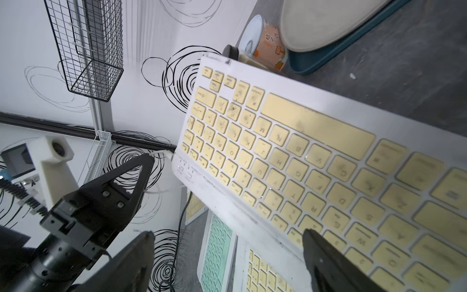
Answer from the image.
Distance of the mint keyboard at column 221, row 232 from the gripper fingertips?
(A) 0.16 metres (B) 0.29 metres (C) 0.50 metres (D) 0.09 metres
B
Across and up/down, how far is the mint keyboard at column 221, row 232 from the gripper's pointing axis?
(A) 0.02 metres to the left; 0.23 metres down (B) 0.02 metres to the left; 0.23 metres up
A
